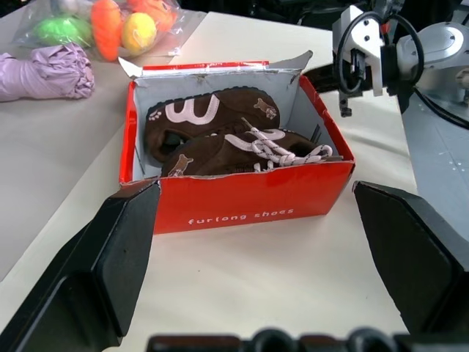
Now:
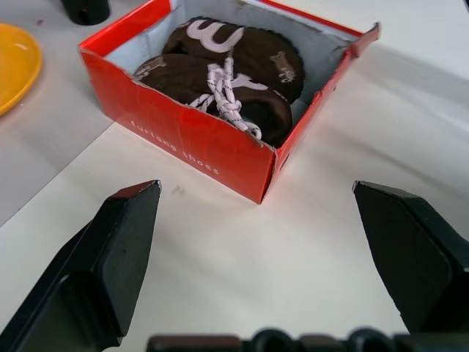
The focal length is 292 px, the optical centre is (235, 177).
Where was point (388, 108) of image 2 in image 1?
hidden
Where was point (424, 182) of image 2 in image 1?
[367, 253]
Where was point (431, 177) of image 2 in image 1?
hidden
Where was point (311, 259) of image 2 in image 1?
out of view
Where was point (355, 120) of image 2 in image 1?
hidden
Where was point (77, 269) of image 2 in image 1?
on the gripper
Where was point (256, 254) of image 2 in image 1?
out of view
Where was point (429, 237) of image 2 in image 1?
on the gripper
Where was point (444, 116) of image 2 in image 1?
[365, 173]
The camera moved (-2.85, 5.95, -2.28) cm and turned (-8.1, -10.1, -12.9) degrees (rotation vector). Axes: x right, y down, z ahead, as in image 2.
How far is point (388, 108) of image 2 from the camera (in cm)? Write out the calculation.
Same point in image 1: hidden, so can't triangulate
Depth ~ 32.6 cm
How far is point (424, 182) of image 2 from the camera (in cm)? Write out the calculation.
Same point in image 1: (367, 253)
Lens distortion: small
With the camera's turn undone = (367, 253) rotated by (8.1, 10.1, 12.9) degrees = (411, 250)
Parallax in y = 250 - 182 = 68 px
Pixels from centre = 250 - 177 = 73 px
Depth = (focal length * move down - pixels from centre * move ahead) / parallax = (292 * 5.95 - 73 * (-2.28)) / 68 = (1737.4 - (-166.44)) / 68 = 1903.84 / 68 = 28.0 cm
